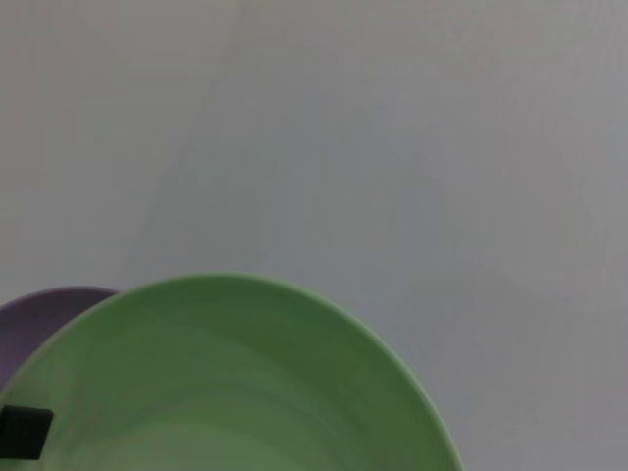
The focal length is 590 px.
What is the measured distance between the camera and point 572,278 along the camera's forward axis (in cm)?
48.2

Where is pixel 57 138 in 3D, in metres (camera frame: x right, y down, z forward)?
(-0.252, -0.094, 0.574)

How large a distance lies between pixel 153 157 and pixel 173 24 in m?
0.140

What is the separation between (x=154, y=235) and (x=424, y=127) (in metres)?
0.265

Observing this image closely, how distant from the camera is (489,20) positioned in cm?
54.2

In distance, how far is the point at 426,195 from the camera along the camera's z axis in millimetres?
517

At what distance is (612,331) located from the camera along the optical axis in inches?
18.42

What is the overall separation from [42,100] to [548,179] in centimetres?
47.2

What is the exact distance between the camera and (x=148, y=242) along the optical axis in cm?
54.9

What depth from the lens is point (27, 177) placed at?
565 millimetres

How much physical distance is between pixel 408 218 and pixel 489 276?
0.083m

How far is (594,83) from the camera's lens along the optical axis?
511 mm

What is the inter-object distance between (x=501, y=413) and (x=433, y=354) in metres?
0.068

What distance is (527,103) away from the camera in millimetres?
519

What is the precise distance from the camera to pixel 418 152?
0.527 m

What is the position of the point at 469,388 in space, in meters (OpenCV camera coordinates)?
(0.120, 0.122, 0.480)

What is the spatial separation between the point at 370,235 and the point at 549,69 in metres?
0.213

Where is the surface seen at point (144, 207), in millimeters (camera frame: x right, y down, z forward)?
(-164, -27, 557)
